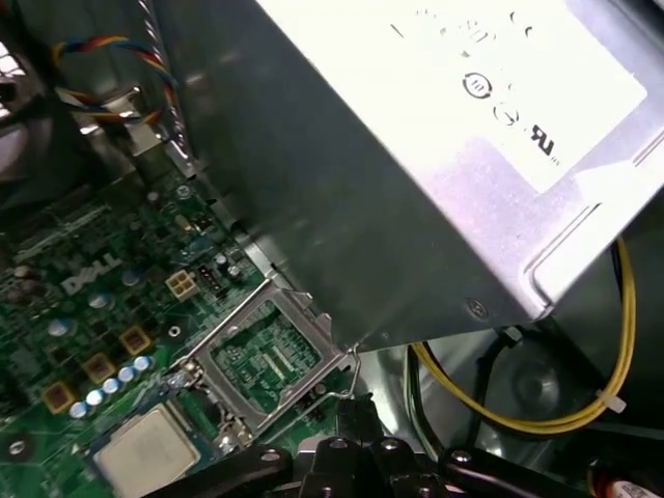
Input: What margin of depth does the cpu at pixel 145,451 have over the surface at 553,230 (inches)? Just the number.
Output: 3.7
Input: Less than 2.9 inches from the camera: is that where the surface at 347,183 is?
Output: No.
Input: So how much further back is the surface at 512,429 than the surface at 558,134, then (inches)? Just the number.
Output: 3.0
